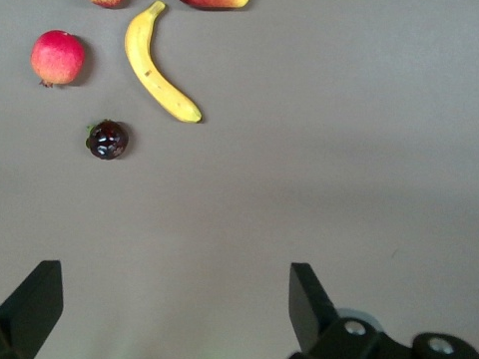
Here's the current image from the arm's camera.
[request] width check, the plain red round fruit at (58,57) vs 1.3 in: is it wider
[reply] yes
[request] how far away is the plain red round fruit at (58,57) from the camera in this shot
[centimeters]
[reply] around 54.9 cm
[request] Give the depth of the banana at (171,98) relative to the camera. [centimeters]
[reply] around 58.0 cm
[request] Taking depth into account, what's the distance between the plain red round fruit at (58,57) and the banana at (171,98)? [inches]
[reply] around 6.7 in
